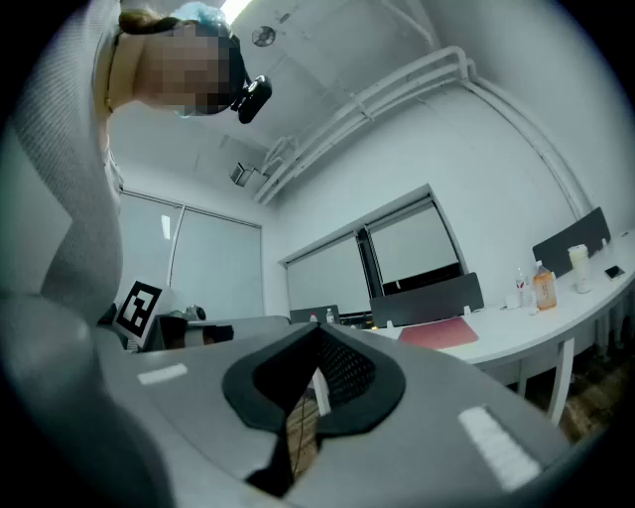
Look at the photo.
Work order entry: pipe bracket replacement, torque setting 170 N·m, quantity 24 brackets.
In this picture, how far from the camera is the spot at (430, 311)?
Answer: About 0.83 m.
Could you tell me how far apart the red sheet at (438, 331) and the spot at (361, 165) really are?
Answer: About 1.62 m.
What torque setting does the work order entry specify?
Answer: The work order entry specifies a torque setting of 170 N·m.
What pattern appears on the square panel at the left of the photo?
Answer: The panel bears a black-and-white pattern of blocks resembling a fiducial marker.
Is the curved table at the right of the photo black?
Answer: No, the top of the curved table at the right is white.
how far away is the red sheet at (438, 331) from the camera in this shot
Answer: About 0.62 m.
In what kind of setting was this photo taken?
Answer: The photo was taken indoors, in a room with white walls and exposed pipes that resembles an office or a laboratory.
